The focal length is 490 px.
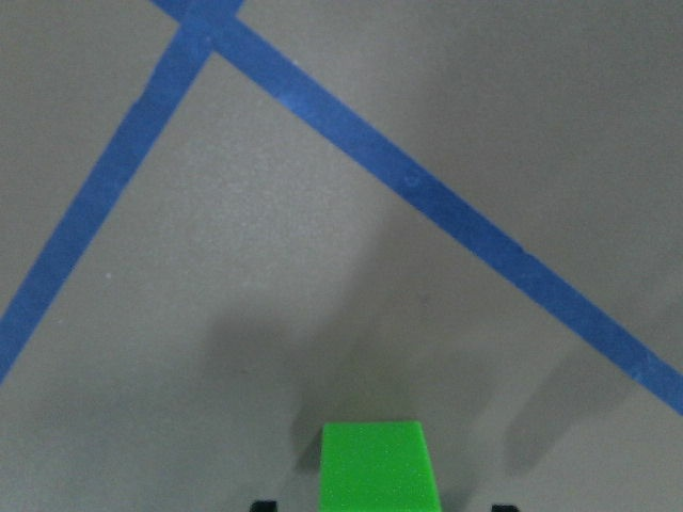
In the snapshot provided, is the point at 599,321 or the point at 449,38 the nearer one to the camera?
the point at 449,38

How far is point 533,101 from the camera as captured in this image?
0.482ft

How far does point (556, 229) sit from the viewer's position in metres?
0.16

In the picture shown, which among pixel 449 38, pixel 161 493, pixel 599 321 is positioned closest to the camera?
pixel 449 38

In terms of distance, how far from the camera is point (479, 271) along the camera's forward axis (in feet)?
0.53

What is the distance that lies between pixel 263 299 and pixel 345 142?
0.06 m

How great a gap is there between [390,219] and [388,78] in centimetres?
4.3

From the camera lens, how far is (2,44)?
0.476 feet

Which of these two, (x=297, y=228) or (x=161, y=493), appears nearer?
(x=297, y=228)

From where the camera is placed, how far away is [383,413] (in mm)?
173

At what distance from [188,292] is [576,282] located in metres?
0.13

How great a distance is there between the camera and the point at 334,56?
0.478 feet

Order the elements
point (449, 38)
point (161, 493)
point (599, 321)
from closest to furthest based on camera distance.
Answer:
point (449, 38)
point (599, 321)
point (161, 493)

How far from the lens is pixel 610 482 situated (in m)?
0.18

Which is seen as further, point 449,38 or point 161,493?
point 161,493

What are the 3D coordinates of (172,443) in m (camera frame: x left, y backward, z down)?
(0.062, -0.179, 0.069)

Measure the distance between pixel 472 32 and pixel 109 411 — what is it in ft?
0.57

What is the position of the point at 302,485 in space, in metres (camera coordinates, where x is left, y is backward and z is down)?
(0.015, -0.182, 0.086)

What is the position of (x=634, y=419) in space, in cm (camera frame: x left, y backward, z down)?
(-10.3, -17.3, 5.8)

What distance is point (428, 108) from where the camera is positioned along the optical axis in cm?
14.9

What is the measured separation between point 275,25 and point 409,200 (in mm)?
65

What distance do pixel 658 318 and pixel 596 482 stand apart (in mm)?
66

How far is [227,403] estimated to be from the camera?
0.571 feet
